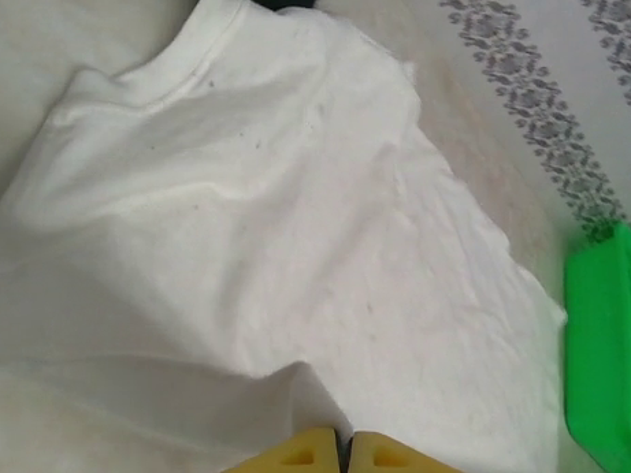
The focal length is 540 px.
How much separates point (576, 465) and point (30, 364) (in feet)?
2.285

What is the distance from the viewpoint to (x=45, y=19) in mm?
303

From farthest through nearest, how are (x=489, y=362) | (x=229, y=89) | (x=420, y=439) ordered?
(x=489, y=362), (x=420, y=439), (x=229, y=89)

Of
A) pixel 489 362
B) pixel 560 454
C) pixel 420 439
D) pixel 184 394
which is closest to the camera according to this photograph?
pixel 184 394

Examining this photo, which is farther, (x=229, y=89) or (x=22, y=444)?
(x=229, y=89)

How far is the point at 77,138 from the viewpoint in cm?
28.2

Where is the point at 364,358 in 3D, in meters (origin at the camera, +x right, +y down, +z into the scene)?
(0.039, 0.096, 0.418)

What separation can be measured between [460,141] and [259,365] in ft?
1.458

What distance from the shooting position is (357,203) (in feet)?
1.508

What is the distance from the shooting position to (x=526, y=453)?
585 mm

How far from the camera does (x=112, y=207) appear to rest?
28.5 cm

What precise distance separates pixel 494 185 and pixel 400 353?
0.354 m

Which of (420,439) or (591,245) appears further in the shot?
(591,245)

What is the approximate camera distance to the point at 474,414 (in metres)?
0.520

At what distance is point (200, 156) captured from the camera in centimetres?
33.2

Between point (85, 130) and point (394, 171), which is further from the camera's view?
point (394, 171)

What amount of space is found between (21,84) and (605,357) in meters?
0.708

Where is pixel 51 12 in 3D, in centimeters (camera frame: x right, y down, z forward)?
(-14.5, -12.3, 30.7)

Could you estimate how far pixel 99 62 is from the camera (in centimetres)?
32.0

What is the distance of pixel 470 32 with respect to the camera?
65.4cm

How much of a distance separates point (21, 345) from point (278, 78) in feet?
0.820

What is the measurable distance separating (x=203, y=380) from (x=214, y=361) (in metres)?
0.017

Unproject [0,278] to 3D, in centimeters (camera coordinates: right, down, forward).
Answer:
(-13.9, 1.9, 24.2)
